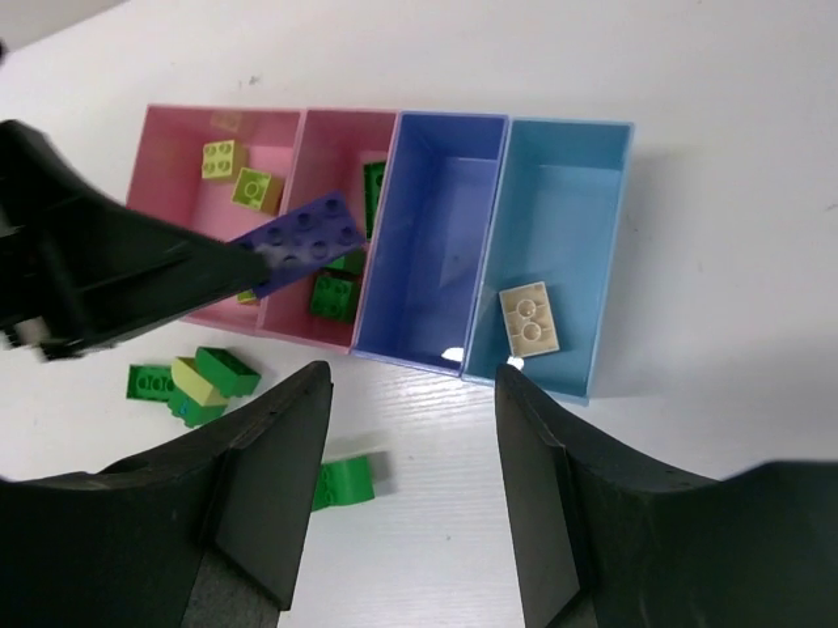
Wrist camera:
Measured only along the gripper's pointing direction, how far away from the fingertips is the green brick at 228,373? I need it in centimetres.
Around 14.0 cm.
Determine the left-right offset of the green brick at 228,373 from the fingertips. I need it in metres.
0.155 m left.
